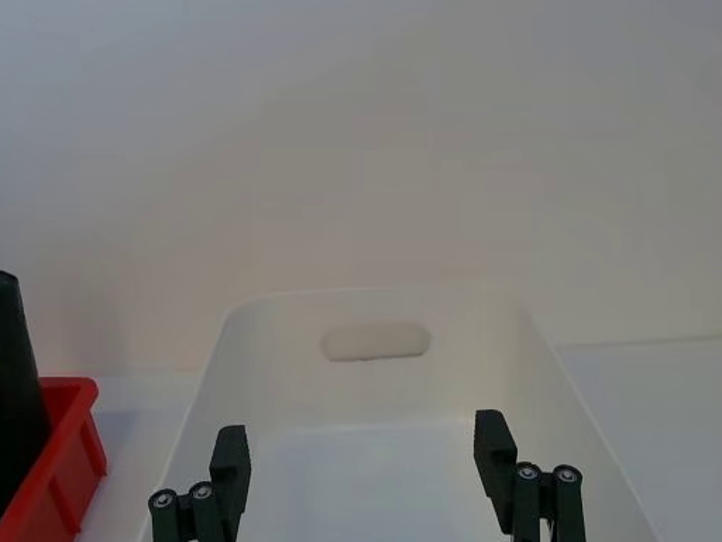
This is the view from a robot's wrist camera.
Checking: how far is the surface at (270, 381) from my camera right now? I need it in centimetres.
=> 39.0
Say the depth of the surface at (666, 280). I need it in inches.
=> 17.3
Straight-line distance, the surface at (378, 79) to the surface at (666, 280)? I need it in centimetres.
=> 27.4
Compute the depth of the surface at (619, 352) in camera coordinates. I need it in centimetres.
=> 44.8
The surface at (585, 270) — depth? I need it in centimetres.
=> 43.6
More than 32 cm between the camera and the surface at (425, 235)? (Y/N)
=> Y
